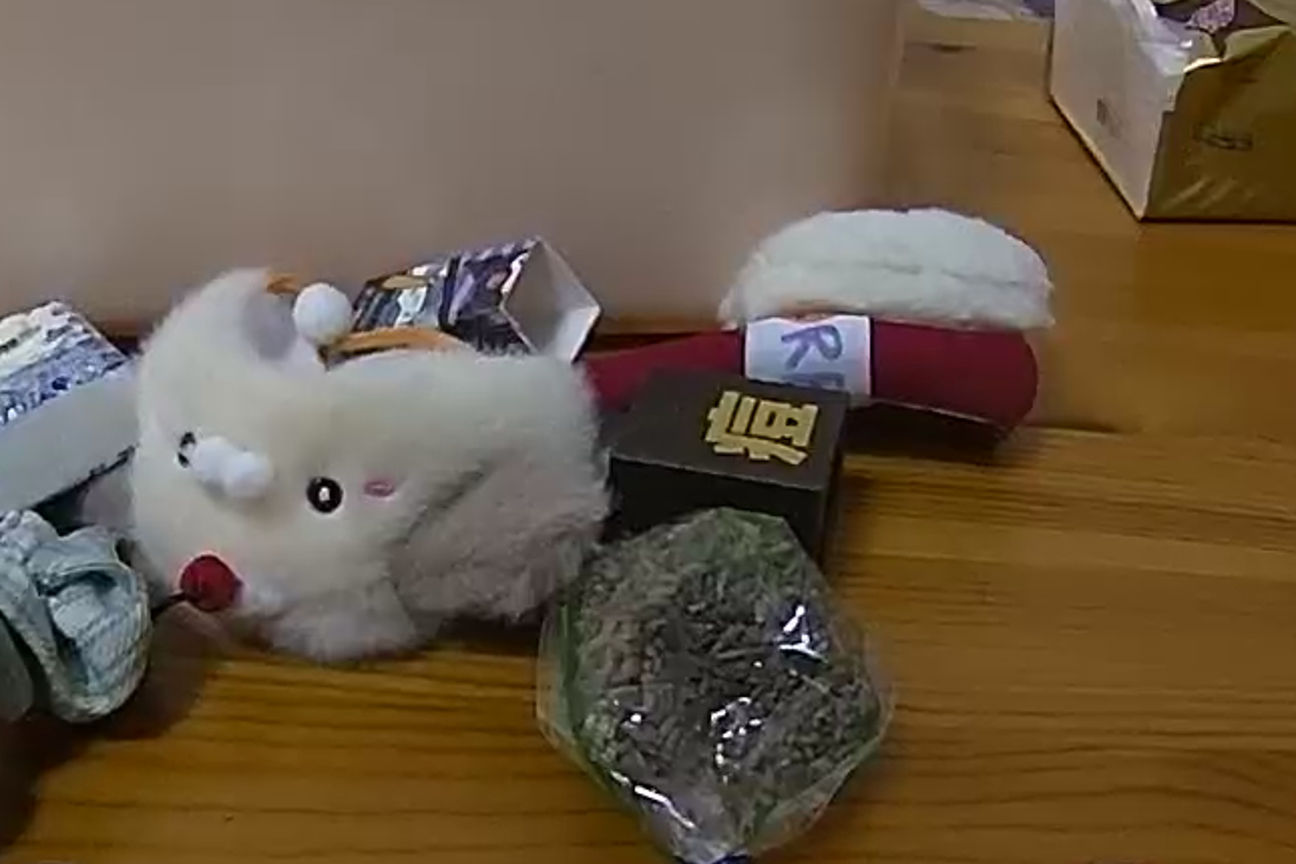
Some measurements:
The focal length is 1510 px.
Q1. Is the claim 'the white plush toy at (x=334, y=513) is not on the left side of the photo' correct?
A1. no

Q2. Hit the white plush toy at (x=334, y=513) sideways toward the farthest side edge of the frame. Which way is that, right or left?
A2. right

